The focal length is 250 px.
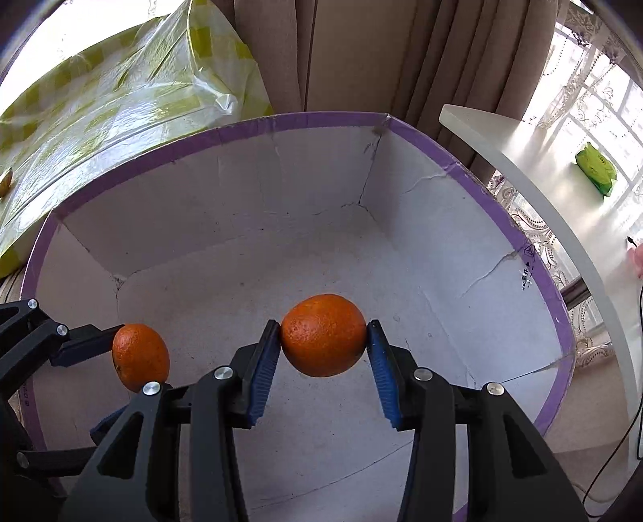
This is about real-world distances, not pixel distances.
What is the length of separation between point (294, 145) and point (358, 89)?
54.3 cm

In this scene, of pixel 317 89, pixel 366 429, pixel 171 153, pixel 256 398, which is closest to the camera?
pixel 256 398

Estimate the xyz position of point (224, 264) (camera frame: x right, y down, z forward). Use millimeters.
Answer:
(-94, -2, 220)

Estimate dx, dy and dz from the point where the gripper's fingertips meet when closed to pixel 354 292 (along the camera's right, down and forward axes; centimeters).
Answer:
(2.7, -1.3, 9.1)

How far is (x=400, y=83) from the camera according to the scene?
56.1 cm

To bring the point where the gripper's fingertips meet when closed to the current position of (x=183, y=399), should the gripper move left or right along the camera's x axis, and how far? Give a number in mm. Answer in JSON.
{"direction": "left", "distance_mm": 50}

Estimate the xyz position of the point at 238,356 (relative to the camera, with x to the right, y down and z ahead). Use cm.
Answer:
(-3.4, 3.6, 9.0)

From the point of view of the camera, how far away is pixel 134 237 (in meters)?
0.17

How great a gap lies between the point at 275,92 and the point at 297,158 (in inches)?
11.74

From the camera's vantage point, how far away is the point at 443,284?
0.20 metres

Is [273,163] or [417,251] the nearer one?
[273,163]

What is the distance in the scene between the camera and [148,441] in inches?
1.61

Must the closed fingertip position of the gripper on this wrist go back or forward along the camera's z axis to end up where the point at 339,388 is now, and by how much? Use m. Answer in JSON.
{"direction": "forward", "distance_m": 0.047}

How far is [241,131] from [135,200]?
99 mm

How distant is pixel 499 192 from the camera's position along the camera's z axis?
0.65 metres

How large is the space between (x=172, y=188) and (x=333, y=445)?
235mm

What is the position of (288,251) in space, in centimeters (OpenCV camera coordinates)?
(-3.3, -1.4, 23.5)

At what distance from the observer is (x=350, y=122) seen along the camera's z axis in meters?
0.18

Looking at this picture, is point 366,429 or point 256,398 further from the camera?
point 366,429

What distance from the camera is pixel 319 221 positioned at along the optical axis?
257 mm

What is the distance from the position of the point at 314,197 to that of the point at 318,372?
180 millimetres

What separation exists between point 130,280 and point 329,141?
0.24 m

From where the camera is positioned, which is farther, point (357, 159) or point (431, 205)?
point (357, 159)

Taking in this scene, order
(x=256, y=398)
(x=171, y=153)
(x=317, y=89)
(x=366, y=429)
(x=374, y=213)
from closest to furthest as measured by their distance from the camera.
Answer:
(x=256, y=398) → (x=171, y=153) → (x=366, y=429) → (x=374, y=213) → (x=317, y=89)

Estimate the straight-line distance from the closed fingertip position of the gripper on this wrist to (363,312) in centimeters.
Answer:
8.9

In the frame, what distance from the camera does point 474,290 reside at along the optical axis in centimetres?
17.5

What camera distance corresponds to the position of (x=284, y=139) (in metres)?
0.17
